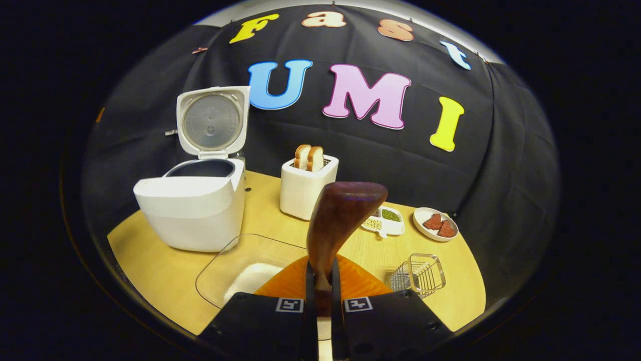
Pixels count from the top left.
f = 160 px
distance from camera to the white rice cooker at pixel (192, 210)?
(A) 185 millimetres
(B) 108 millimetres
(A)

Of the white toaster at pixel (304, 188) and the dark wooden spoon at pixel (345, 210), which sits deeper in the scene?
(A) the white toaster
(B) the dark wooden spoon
(A)

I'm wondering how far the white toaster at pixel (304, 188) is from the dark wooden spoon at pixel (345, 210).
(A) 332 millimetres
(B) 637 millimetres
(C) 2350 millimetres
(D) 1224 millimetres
(A)

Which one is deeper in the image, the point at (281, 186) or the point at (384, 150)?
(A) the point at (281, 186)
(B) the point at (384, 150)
(B)

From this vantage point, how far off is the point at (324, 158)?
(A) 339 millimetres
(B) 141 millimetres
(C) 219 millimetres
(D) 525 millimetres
(D)

